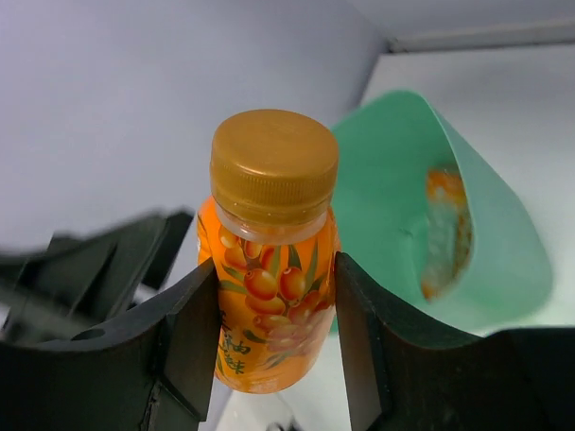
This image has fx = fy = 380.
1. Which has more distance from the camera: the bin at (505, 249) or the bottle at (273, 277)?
Looks like the bin.
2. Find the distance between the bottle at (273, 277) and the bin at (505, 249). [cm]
The distance is about 23.2cm.
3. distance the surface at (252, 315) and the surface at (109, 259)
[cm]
Best guess: 14.0cm.
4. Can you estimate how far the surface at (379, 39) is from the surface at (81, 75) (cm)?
roughly 53.4cm
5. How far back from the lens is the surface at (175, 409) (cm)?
8.5cm from the camera.
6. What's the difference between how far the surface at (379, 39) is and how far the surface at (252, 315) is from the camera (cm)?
The surface at (379, 39) is 59.6cm farther back.
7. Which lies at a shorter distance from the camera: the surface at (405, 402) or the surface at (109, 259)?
Looks like the surface at (405, 402).
